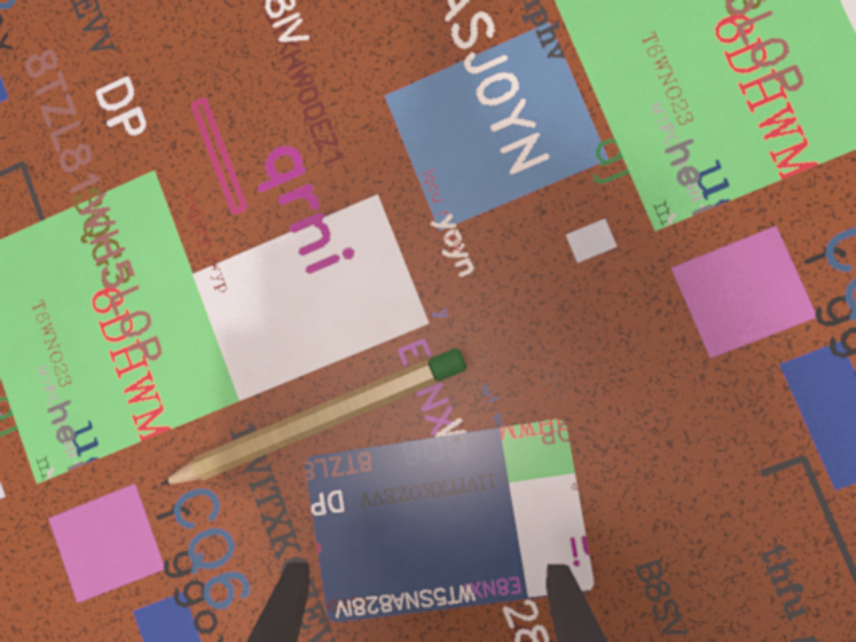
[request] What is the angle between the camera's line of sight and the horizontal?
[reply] Around 83 degrees.
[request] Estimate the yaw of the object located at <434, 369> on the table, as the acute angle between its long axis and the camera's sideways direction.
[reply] Around 23 degrees.
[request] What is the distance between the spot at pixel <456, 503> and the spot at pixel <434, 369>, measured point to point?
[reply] Around 44 mm.
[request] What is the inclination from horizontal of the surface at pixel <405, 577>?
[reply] Around 0 degrees.
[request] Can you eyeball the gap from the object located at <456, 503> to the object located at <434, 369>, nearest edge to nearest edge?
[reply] Around 7 mm.
